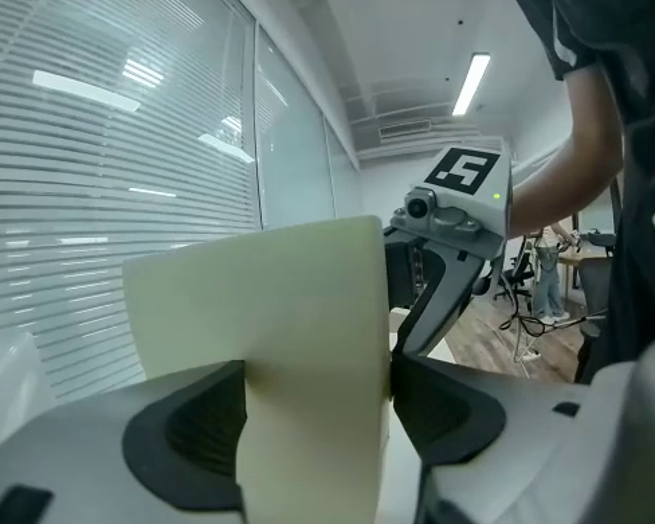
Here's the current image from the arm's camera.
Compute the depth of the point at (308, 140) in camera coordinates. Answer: approx. 129.9 cm
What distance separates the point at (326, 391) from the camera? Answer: approx. 10.2 cm
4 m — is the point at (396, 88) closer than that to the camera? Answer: yes
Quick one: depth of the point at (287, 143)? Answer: approx. 101.0 cm
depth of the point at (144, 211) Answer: approx. 34.4 cm
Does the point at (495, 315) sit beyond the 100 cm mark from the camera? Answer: yes
